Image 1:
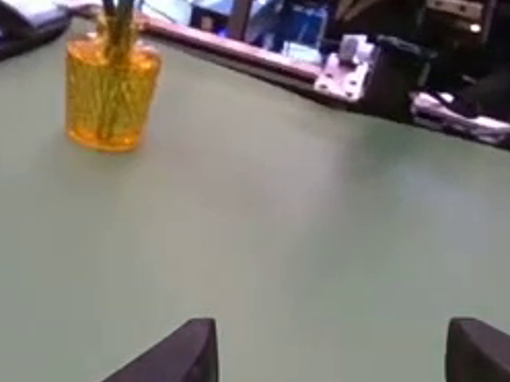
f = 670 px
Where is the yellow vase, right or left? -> left
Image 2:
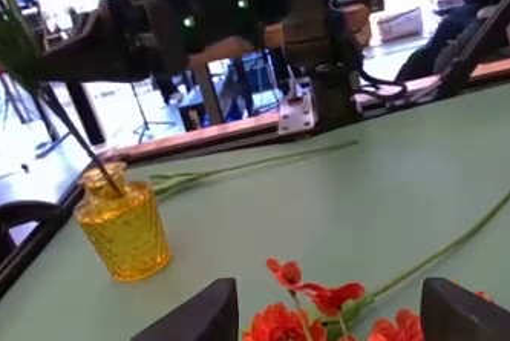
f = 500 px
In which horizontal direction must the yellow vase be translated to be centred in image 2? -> right
